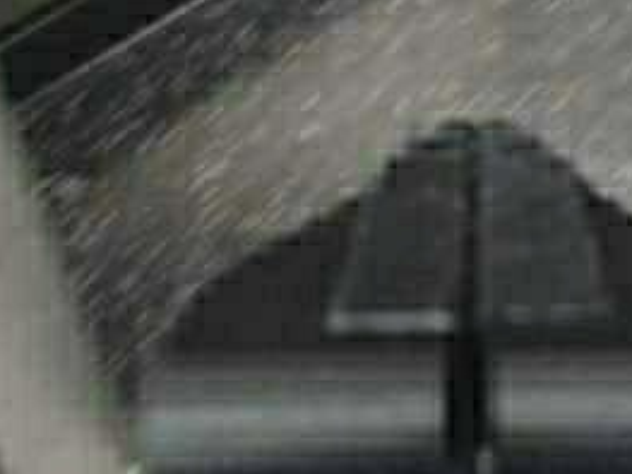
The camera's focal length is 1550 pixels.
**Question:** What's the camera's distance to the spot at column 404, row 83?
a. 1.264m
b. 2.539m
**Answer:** a

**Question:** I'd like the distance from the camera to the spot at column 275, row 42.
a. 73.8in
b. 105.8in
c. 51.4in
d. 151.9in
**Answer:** c

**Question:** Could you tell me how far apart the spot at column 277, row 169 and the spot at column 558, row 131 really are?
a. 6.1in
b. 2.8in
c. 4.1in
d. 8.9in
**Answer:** d

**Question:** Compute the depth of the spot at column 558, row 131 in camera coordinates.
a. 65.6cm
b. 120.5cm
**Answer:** b

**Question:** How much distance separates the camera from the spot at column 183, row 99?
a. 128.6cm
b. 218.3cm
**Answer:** a

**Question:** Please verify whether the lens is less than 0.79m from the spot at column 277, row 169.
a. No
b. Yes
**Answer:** a

